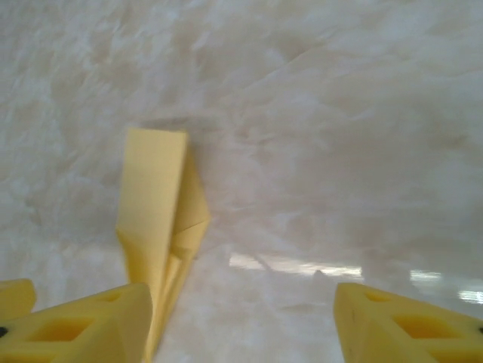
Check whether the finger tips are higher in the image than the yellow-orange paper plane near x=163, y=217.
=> No
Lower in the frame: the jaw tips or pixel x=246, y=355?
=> Pixel x=246, y=355
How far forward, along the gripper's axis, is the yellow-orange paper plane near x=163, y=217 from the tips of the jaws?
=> 12.8 cm
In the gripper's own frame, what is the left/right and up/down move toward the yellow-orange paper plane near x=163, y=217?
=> Left: 6.1 cm and down: 5.1 cm
